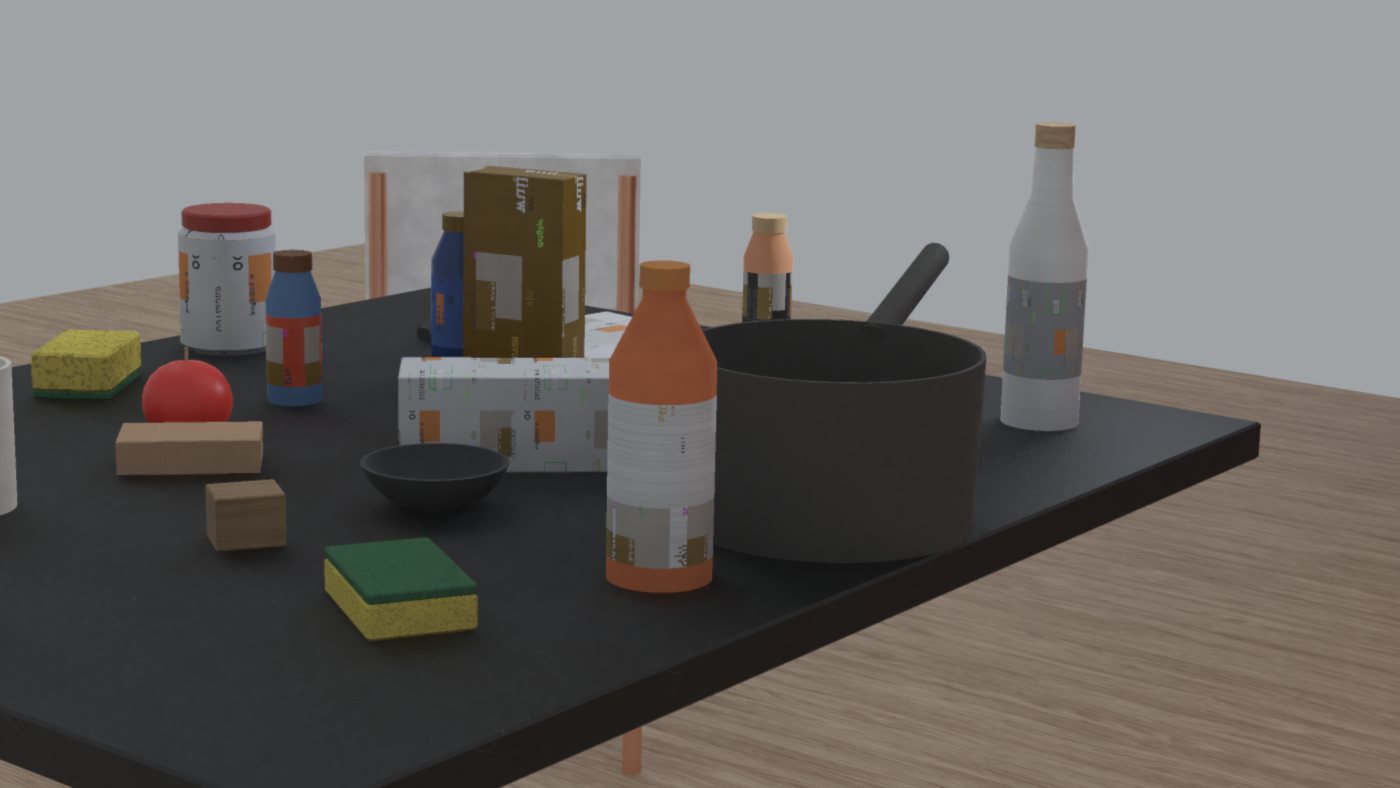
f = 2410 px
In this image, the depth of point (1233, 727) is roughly 12.3 ft.
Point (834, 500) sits 4.9 ft from the camera.
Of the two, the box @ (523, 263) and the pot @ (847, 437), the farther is the box.
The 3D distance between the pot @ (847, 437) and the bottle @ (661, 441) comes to 0.4 ft.
